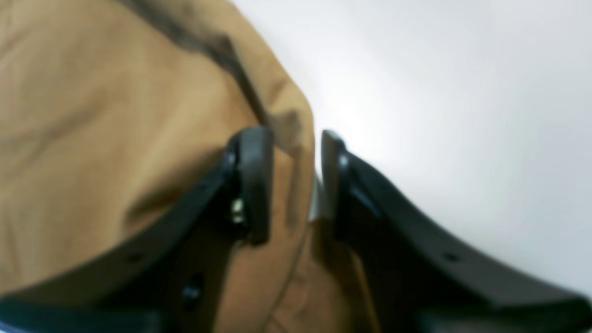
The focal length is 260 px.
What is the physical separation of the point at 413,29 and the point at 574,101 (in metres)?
0.092

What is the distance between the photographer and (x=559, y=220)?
0.119 m

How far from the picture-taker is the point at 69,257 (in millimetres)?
108

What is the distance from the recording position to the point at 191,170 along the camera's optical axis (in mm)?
115

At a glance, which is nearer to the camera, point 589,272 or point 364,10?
point 589,272

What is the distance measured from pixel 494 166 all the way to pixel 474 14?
0.095 meters

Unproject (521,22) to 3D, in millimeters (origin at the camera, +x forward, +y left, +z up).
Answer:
(151, -132, 84)

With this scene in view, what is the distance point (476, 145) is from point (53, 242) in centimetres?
20.0

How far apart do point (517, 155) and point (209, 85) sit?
0.511 feet

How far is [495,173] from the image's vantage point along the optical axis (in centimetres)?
12.6

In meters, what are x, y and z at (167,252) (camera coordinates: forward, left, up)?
(0.059, 0.029, -0.019)

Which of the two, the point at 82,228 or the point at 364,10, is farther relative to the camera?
the point at 364,10

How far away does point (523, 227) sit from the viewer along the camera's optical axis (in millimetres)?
118

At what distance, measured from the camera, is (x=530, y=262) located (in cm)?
11.4

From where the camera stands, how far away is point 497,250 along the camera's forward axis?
4.54 inches

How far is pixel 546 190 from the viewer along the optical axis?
0.404 feet

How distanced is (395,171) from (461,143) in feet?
0.124

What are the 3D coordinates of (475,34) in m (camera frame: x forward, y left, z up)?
(0.149, -0.103, 0.076)

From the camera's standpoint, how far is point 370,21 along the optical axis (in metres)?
0.153

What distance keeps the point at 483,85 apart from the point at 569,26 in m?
0.072
